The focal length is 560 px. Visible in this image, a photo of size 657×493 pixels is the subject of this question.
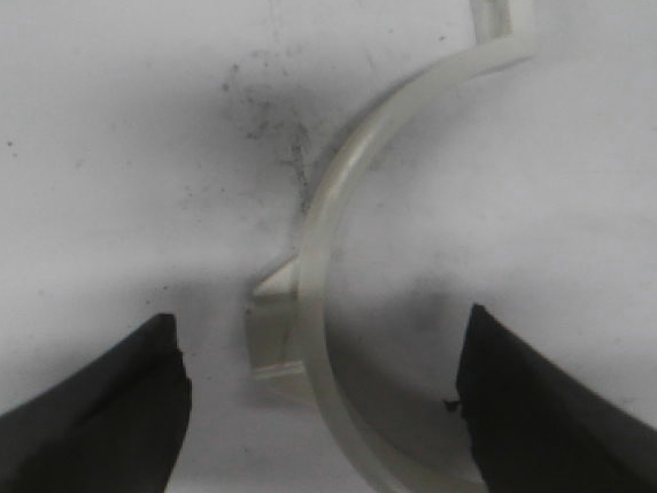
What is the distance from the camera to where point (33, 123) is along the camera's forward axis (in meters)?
0.134

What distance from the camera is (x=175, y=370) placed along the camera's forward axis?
11.3cm

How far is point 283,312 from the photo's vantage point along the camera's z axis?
140mm

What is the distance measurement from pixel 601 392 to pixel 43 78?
16.3cm

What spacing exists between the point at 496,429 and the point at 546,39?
98 millimetres

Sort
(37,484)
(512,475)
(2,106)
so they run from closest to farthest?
(37,484), (512,475), (2,106)

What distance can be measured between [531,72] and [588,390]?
88 mm

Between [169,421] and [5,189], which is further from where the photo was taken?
[5,189]

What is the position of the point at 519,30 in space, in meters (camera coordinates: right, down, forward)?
(0.049, -0.055, 0.142)

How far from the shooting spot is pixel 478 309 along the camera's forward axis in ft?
0.398

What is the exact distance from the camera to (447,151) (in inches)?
5.67

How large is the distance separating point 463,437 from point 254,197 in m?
0.084

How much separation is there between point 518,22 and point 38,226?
0.129 metres

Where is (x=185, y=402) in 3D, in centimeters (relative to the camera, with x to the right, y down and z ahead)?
(-3.0, 3.3, 12.0)

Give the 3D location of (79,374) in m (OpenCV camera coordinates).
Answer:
(-0.040, 0.020, 0.091)

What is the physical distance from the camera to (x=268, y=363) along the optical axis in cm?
14.1

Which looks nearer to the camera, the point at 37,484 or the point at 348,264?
the point at 37,484

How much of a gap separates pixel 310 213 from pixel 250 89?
0.111 ft

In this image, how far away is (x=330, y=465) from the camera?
15.0 cm

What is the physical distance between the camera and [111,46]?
134mm

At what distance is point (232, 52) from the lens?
13.6 cm

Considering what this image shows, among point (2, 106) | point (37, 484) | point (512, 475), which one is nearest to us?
point (37, 484)
